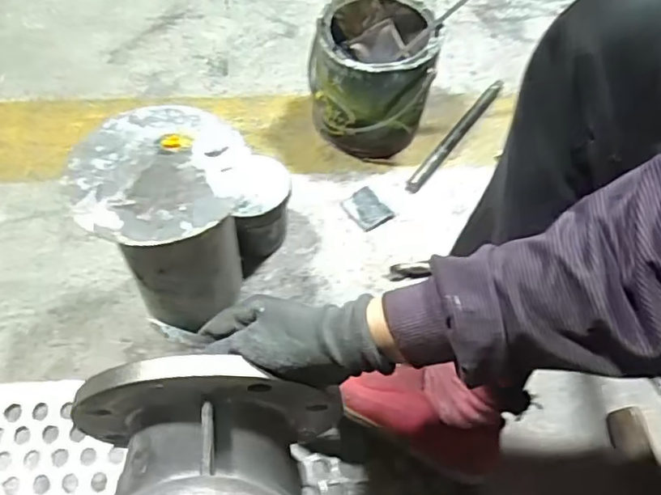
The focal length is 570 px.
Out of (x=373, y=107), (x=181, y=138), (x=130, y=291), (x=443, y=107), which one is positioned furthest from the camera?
(x=443, y=107)

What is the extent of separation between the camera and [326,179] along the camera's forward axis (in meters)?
0.779

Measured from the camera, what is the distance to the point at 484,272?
1.154 ft

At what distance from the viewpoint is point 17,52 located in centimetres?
86.3

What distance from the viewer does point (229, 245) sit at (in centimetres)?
56.0

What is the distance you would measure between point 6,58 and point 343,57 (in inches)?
20.87

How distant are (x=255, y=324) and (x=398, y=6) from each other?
21.05 inches

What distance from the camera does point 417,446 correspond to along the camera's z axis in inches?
21.48

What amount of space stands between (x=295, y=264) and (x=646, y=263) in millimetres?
451

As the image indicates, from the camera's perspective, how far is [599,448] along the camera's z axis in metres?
0.584

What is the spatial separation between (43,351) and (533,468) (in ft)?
1.748

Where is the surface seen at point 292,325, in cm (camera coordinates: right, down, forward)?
(-2.7, 5.5, 39.7)

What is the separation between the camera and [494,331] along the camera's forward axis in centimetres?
34.6

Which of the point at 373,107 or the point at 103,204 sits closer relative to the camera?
the point at 103,204

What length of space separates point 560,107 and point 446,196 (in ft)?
1.306

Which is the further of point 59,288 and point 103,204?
point 59,288

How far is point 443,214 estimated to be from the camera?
0.745 metres

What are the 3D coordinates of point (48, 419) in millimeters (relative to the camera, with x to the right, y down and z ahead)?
(-286, 174, 575)

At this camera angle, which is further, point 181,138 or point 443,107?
point 443,107

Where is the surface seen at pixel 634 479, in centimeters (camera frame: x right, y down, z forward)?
(29.9, 22.8, 55.9)

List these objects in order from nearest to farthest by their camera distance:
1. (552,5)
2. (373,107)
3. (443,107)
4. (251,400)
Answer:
1. (251,400)
2. (373,107)
3. (443,107)
4. (552,5)

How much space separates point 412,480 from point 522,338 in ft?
0.936

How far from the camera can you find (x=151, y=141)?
1.669ft
